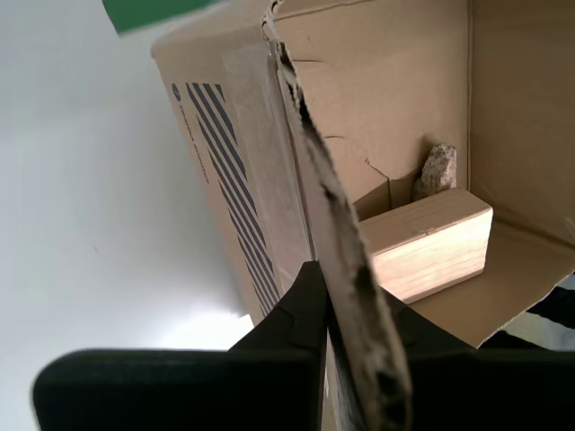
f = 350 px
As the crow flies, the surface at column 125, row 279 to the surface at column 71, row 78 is 0.125 meters.
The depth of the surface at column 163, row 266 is 0.244 meters.
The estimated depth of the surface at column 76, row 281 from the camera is 0.221 meters.
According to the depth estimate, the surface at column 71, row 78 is 0.196 meters from the camera.
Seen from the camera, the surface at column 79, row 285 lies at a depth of 0.222 meters.
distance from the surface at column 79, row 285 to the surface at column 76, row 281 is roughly 0.003 meters
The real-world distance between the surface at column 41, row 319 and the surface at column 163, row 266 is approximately 0.077 meters.
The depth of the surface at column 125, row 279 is 0.234 meters.
